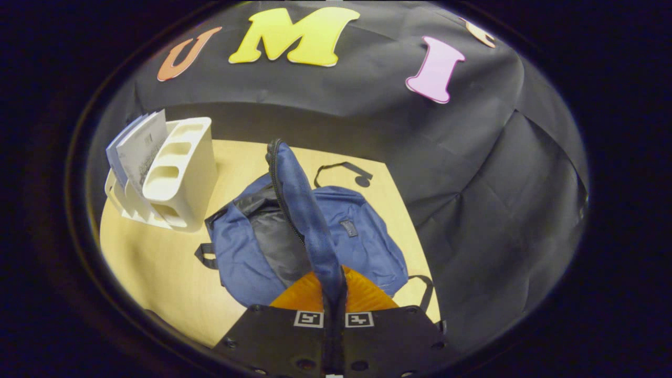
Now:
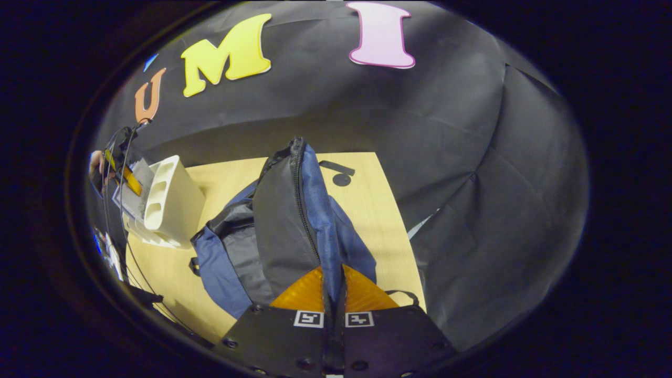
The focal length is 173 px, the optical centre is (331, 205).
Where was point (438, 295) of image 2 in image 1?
hidden
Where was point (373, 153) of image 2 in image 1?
[383, 164]
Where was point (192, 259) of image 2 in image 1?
[201, 246]
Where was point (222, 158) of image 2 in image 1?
[238, 138]
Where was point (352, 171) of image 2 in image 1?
[370, 175]
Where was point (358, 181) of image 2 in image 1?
[375, 185]
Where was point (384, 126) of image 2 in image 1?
[403, 144]
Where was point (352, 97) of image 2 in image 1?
[391, 114]
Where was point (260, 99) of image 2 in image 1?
[311, 90]
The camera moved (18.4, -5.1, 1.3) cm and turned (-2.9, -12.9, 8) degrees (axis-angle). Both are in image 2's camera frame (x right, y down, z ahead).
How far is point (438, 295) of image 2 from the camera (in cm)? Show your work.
In image 1: hidden, so can't triangulate
Depth ~ 72.8 cm
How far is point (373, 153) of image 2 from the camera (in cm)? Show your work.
In image 1: (383, 164)
Lens distortion: too large to triangulate
Depth ~ 59.6 cm
